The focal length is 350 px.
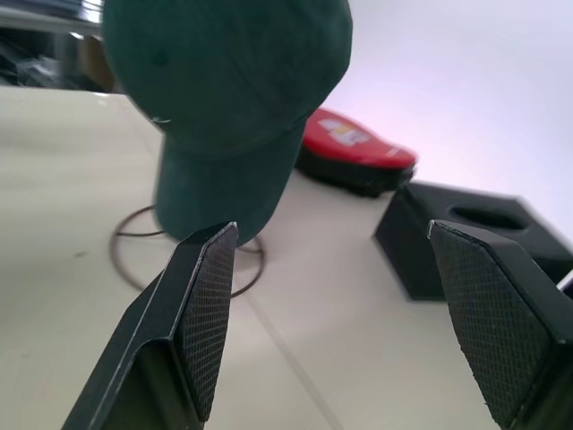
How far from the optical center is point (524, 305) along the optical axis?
2.44 inches

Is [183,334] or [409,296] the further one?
[409,296]

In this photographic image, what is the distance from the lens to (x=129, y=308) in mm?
63

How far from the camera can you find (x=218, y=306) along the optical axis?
0.081m

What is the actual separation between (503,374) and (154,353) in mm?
64

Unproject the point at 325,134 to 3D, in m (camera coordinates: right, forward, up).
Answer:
(0.074, 0.603, 0.137)

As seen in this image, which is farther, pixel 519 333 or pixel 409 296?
pixel 409 296

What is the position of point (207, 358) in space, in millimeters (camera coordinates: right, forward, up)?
(-15, 72, -29)

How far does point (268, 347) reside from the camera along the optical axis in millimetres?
297

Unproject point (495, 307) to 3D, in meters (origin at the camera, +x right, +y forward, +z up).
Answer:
(0.042, 0.069, -0.018)

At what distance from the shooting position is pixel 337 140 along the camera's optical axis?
0.598m

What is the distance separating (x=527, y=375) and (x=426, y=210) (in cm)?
36.6

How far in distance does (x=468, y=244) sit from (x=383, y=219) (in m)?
0.415

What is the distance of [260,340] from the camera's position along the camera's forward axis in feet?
0.983

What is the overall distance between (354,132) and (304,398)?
0.500 m

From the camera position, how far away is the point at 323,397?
0.895ft

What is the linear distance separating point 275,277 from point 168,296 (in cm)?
30.9

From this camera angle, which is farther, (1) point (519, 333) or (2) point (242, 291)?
(2) point (242, 291)

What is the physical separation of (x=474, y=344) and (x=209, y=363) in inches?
2.26

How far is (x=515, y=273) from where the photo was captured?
0.067m

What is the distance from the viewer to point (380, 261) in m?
0.456
